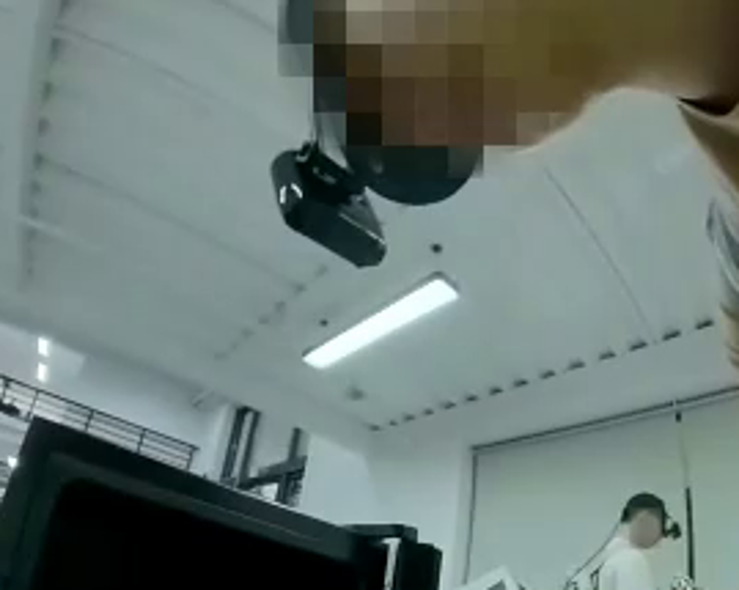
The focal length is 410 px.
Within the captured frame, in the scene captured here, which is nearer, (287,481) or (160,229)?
(160,229)

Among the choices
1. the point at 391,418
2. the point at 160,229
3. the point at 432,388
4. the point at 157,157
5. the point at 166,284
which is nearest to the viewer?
the point at 157,157

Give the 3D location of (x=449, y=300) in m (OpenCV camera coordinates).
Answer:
(0.421, 0.022, 2.368)

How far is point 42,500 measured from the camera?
0.621 ft

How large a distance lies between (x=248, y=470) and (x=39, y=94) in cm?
434.5

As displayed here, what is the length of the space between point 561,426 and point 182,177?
3.202 meters

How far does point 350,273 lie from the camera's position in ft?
8.911

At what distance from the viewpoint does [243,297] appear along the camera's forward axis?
2994 millimetres

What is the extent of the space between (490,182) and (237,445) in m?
4.039

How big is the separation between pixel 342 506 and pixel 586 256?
343.2 cm

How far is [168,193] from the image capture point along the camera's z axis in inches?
90.50

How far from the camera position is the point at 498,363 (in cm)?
339.8

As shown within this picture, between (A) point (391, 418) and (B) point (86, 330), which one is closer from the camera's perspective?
(B) point (86, 330)

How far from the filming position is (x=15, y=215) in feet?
6.653

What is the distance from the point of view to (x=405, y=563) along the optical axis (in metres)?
0.373

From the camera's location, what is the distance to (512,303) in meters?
2.877

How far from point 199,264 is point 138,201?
1.963 feet

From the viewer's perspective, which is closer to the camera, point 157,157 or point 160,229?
point 157,157

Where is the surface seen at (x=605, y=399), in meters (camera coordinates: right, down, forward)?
(1.811, 0.657, 3.123)

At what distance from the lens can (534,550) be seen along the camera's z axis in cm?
300.5

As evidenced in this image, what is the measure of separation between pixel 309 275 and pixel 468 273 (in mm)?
980

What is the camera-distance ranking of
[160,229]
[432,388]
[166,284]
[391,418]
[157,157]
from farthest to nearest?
1. [391,418]
2. [432,388]
3. [166,284]
4. [160,229]
5. [157,157]

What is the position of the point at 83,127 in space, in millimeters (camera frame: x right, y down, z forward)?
(-1366, -988, 1929)
